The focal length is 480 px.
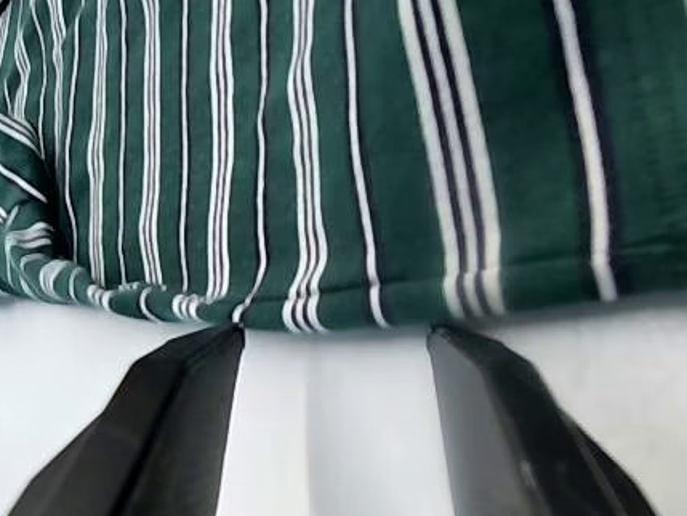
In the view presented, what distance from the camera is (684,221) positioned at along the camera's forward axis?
0.07 m

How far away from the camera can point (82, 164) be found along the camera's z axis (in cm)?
19.3

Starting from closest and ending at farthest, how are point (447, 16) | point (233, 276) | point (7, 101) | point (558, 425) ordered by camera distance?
point (558, 425)
point (447, 16)
point (233, 276)
point (7, 101)

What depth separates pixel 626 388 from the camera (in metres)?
0.08

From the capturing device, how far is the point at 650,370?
8.1cm

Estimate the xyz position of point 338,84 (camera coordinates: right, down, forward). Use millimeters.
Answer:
(-1, -38, 109)

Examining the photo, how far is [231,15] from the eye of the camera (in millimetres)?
142

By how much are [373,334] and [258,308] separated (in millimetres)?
31

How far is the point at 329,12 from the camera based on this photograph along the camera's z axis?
0.11 m

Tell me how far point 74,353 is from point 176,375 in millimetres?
142

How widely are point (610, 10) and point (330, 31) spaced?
57mm

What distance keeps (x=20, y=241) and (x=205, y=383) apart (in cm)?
16.4

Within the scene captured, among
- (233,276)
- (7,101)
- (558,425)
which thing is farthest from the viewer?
(7,101)

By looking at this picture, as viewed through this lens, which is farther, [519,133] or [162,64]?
[162,64]

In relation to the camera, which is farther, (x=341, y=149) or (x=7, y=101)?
(x=7, y=101)

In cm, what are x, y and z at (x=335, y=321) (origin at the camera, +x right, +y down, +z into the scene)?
(-0.2, 1.4, 10.5)

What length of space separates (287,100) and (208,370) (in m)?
0.07

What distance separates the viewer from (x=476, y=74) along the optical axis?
0.291ft

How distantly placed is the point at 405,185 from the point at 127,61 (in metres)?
0.13

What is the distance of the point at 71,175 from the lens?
0.20 m

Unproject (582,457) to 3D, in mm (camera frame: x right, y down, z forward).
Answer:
(30, 25, 61)

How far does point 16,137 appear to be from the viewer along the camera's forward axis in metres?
0.22

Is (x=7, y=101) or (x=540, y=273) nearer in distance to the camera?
(x=540, y=273)
